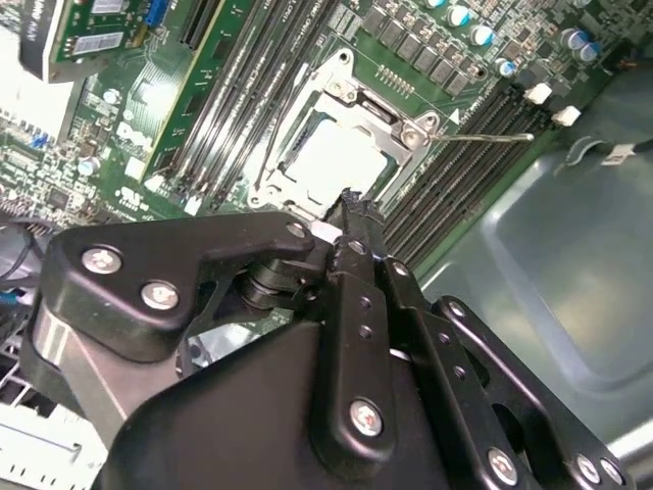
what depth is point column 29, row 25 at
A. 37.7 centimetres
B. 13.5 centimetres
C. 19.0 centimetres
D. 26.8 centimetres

B

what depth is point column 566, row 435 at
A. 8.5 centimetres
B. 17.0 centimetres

A

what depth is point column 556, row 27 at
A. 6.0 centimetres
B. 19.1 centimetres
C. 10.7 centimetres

B

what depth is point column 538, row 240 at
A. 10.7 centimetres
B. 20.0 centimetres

B

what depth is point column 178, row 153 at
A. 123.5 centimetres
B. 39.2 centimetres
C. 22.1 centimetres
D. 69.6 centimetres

C

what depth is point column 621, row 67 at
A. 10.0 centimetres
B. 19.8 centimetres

B

